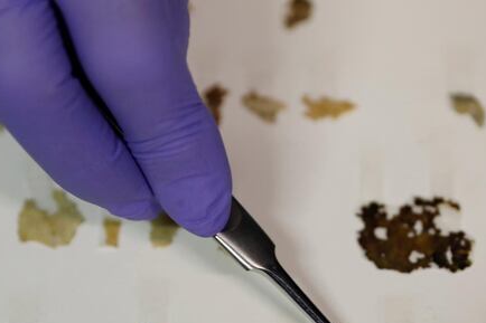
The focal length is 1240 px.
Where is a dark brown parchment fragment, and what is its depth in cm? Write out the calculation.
Position in the image: (412, 237)
Edge pixels: (360, 230), (470, 247)
Apparent span = √((470 - 360)² + (247 - 230)²) = 111 px
True span ≈ 2.8 cm
Distance from the camera = focal length × true span / apparent span = 1240 × 2.8 / 111 = 31.3 cm
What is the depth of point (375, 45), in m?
0.34
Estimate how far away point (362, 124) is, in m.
0.33
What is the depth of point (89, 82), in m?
0.28
